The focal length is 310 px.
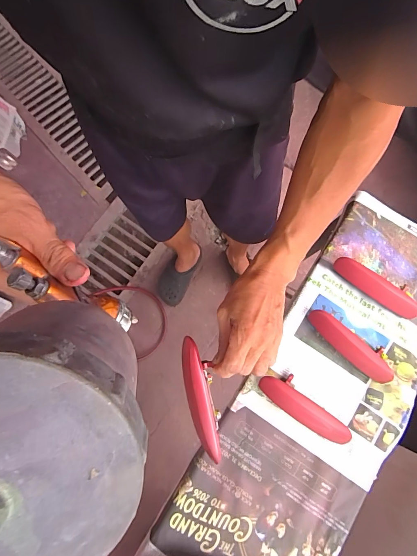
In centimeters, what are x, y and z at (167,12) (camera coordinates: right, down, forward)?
(-2.8, -18.2, 21.0)

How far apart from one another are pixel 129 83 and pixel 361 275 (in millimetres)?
486

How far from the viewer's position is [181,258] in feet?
3.88

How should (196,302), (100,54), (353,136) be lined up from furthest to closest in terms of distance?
(196,302), (353,136), (100,54)

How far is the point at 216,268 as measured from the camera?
4.228ft

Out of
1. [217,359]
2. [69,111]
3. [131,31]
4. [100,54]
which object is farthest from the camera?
[69,111]

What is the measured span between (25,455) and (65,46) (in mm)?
301

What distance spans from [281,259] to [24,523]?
31.7cm

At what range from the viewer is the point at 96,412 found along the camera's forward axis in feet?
0.38

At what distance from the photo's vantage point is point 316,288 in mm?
573

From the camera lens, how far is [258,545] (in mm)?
493

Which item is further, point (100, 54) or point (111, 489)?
point (100, 54)

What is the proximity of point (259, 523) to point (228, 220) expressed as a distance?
0.54 m

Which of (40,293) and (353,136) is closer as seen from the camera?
(40,293)

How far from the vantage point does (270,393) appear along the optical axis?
52.1cm

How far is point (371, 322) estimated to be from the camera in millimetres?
565

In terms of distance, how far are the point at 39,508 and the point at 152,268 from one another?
1.20m

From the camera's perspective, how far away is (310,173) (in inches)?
13.26

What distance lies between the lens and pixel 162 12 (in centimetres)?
21.0

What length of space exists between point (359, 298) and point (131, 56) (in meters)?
0.52

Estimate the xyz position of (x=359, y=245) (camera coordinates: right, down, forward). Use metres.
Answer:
(0.290, -0.063, 0.594)

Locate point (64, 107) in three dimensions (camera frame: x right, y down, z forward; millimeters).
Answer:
(-744, -885, 1609)

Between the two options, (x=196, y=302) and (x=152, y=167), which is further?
(x=196, y=302)
